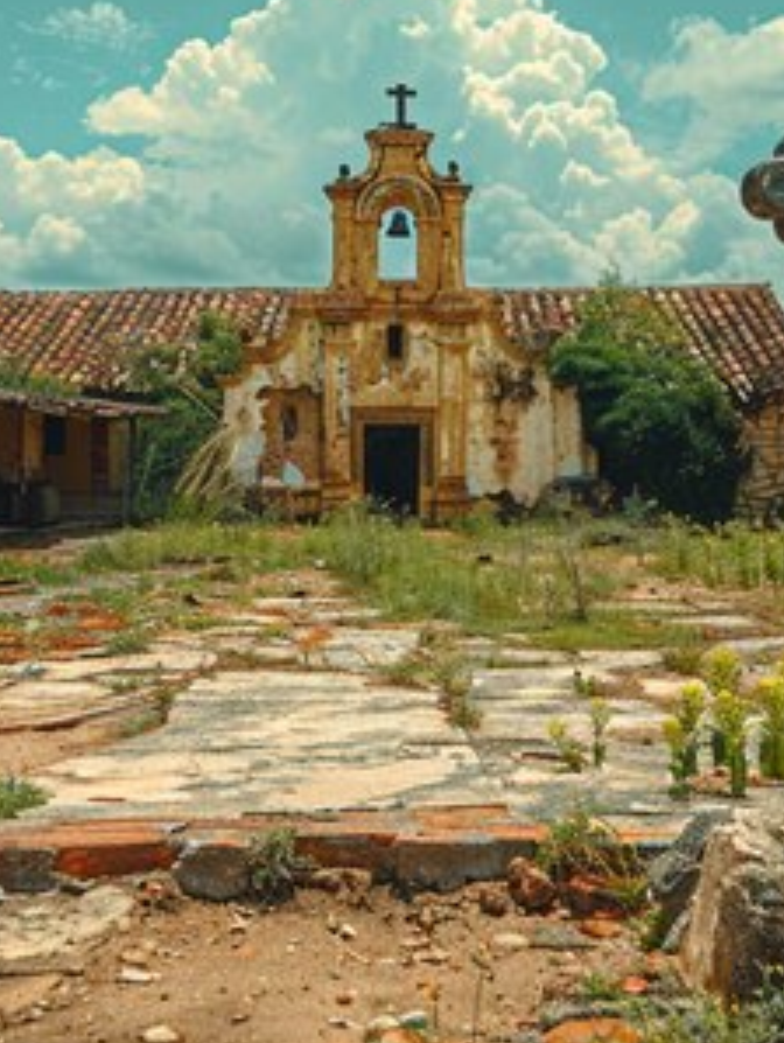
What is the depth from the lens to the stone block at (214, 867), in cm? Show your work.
Edge pixels: (170, 870), (249, 870)
Real size across the view ≈ 22.3 cm
Apparent size = 249 − 170 = 79 px
Focal length ≈ 1230 px
Distance = focal length × real size ÷ apparent size = 1230 × 22.3 ÷ 79 = 347.2 cm
